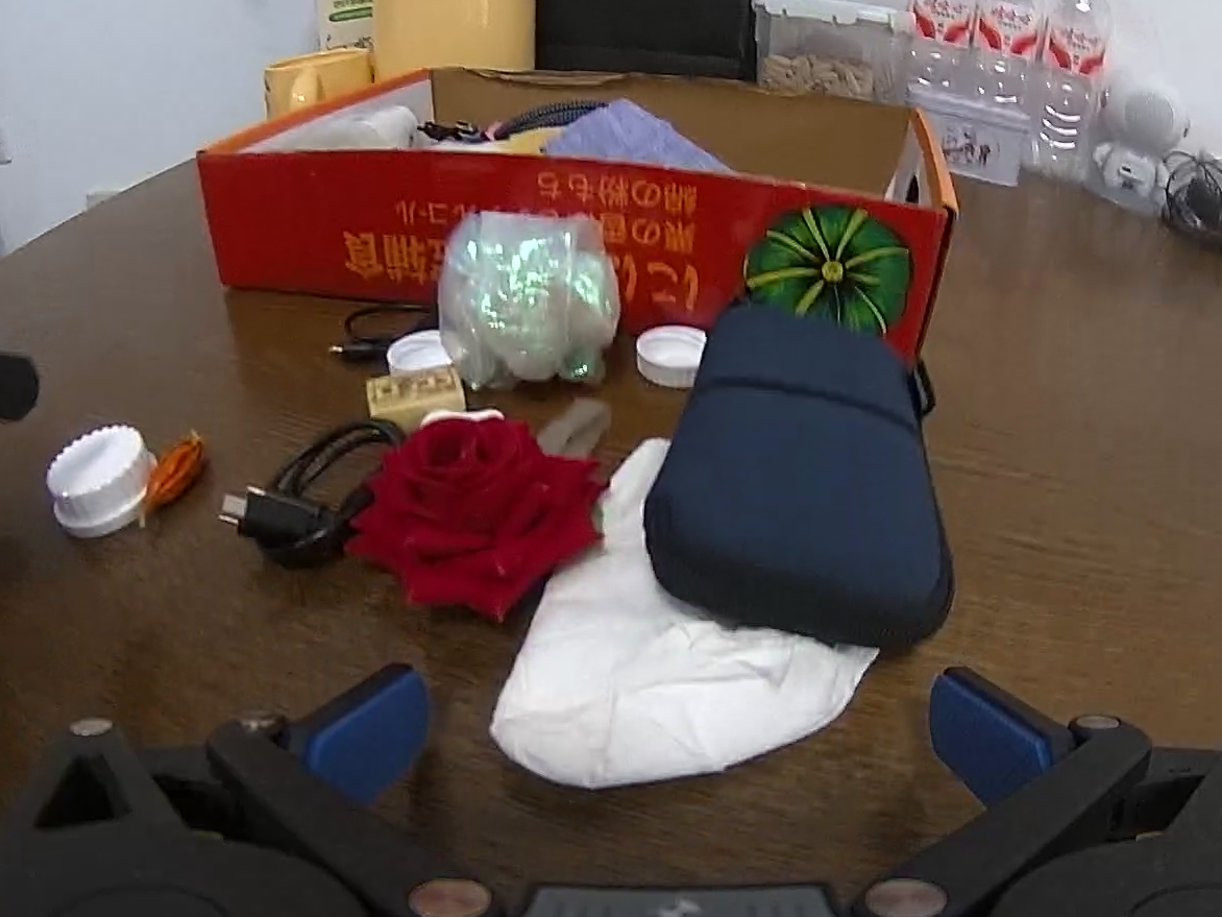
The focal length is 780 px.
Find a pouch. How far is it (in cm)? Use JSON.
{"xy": [801, 488], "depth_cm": 18.0}
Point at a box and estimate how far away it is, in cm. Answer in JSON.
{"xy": [659, 237], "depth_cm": 26.6}
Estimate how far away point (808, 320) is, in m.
0.259
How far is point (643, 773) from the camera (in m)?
0.144
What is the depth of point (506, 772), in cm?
15.2
